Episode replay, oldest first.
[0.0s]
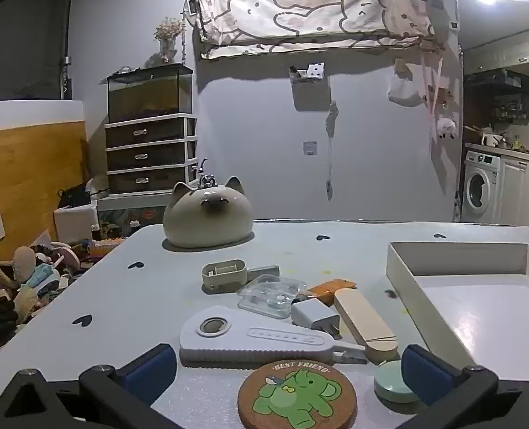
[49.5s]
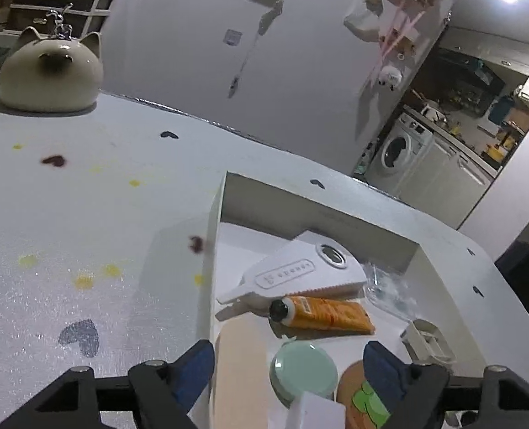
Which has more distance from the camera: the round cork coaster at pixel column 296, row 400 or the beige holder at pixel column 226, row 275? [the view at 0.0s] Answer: beige holder
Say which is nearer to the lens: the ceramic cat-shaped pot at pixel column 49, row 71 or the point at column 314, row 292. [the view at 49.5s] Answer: point at column 314, row 292
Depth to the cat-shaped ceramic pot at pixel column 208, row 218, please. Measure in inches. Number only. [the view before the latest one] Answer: 24.6
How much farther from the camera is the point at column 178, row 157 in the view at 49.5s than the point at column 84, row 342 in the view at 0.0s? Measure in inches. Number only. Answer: 4.4
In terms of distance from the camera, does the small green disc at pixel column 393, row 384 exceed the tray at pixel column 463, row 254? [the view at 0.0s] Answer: no
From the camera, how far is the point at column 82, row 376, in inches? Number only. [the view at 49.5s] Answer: 3.1
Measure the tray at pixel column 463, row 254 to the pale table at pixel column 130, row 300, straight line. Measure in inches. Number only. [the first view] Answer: 20.2
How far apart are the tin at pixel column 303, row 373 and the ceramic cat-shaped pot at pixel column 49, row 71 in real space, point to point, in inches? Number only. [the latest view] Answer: 19.4
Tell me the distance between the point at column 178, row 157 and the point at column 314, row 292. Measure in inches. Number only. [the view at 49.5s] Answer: 10.6
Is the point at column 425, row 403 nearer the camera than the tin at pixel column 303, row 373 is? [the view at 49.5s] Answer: yes
